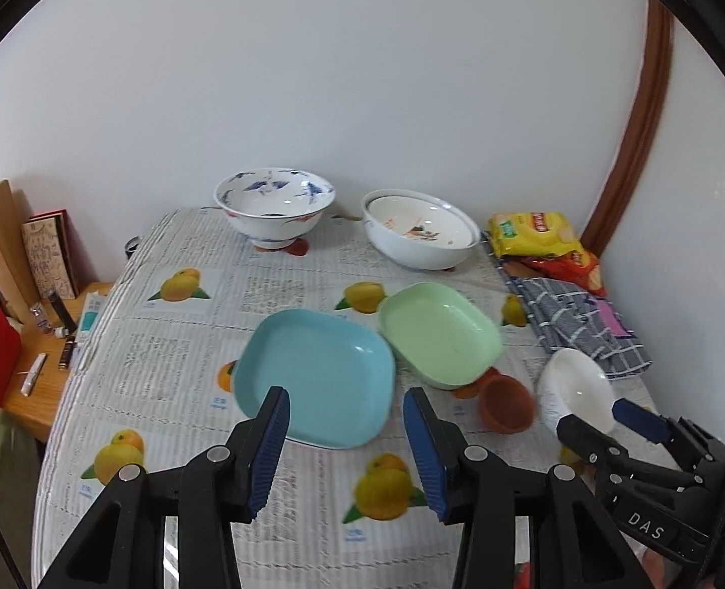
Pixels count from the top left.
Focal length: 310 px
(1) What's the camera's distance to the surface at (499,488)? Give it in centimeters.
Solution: 6cm.
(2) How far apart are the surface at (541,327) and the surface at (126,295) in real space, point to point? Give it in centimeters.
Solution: 59cm.
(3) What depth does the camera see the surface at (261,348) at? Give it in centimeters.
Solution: 29cm.
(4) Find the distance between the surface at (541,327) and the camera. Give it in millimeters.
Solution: 409mm.
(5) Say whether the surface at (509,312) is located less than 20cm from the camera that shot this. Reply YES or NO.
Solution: NO.
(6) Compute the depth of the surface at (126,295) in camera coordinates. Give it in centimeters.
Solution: 33cm.
